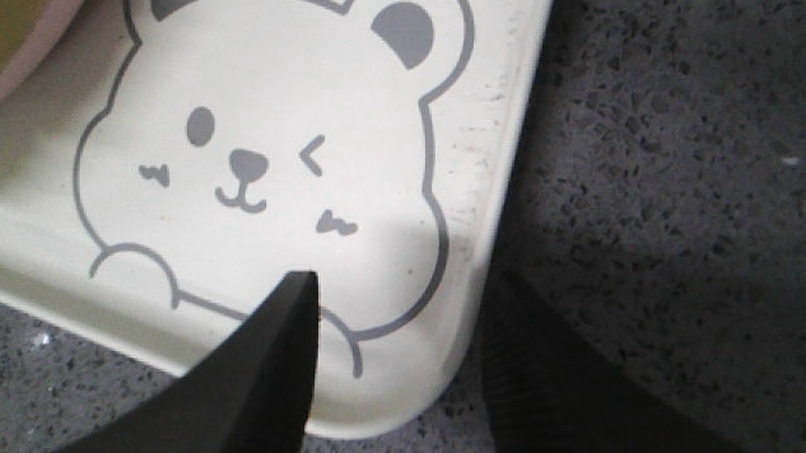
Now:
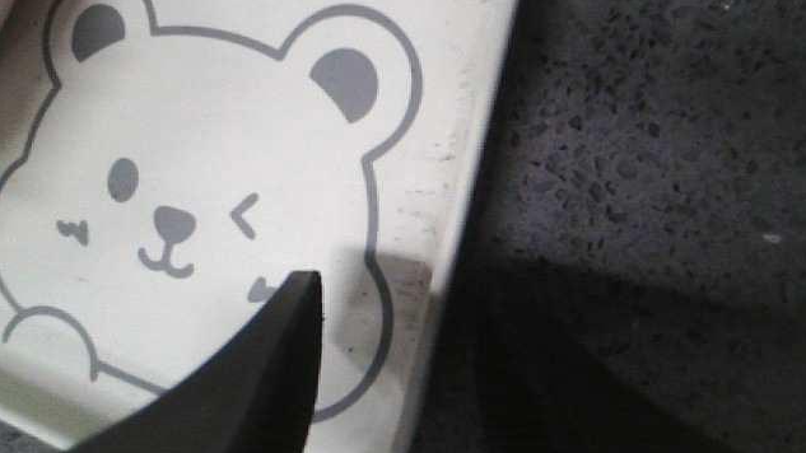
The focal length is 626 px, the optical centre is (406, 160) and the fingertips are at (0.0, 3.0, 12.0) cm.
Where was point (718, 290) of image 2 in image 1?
[742, 208]
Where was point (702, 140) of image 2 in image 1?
[727, 76]
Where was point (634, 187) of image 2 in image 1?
[667, 120]
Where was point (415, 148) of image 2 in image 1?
[468, 89]
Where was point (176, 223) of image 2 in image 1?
[250, 164]
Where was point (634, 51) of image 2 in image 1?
out of view
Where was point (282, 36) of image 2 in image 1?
out of view
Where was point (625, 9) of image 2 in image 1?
out of view
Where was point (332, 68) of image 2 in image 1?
[392, 20]
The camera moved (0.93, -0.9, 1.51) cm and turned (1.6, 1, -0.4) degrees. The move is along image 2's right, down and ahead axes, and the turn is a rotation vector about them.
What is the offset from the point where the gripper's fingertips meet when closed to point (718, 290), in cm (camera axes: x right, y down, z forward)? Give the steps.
In image 1: (742, 208)
Lens distortion: small
Without the rotation = (742, 208) rotated by (-1.6, -1, 0.4) degrees = (728, 227)
Parallax in y = 227 - 290 = -63 px
Pixels from centre = 227 - 160 = 67 px
Depth = (focal length * move down - pixels from centre * move ahead) / parallax = (626 * (-0.9) - 67 * 1.51) / (-63) = (-563.4 - 101.17) / (-63) = -664.57 / (-63) = 10.5 cm
Right of the camera = (x - centre x) * depth / focal length = (718 - 406) * 10.5 / 626 = 5.2 cm
Down from the camera = (y - centre y) * depth / focal length = (290 - 160) * 10.5 / 626 = 2.2 cm
Offset = (right, down, depth) - fingertips = (5.2, 2.2, 10.5) - (0.0, 3.0, 12.0) = (5.2, -0.8, -1.5) cm
Between the fingers? no
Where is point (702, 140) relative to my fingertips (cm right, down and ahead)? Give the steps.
In image 1: (727, 76)
Lens distortion: small
Without the rotation = (727, 76) rotated by (-1.6, -1, 0.4) degrees = (713, 97)
Parallax in y = 97 - 140 = -43 px
Pixels from centre = 97 - 160 = -63 px
Depth = (focal length * move down - pixels from centre * move ahead) / parallax = (626 * (-0.9) - (-63) * 1.51) / (-43) = (-563.4 - (-95.13)) / (-43) = -468.27 / (-43) = 10.9 cm
Right of the camera = (x - centre x) * depth / focal length = (702 - 406) * 10.9 / 626 = 5.2 cm
Down from the camera = (y - centre y) * depth / focal length = (140 - 160) * 10.9 / 626 = -0.3 cm
Offset = (right, down, depth) - fingertips = (5.2, -0.3, 10.9) - (0.0, 3.0, 12.0) = (5.2, -3.3, -1.1) cm
Between the fingers? no
